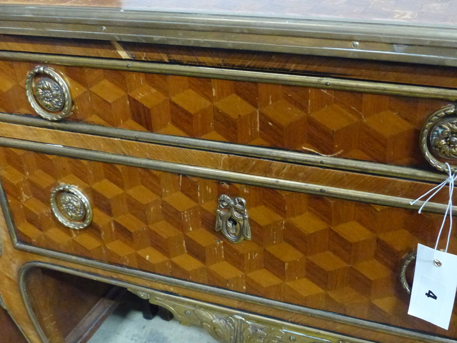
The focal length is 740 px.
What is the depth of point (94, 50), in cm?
76.6
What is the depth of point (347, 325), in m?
0.807
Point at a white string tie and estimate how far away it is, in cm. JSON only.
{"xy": [448, 206], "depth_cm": 69.1}
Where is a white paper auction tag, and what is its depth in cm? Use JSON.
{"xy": [434, 286], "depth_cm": 72.6}
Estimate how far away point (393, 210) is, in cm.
72.2
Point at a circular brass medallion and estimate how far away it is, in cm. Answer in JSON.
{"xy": [456, 137], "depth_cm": 66.5}
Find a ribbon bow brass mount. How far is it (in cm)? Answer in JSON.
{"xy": [233, 219], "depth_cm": 79.4}
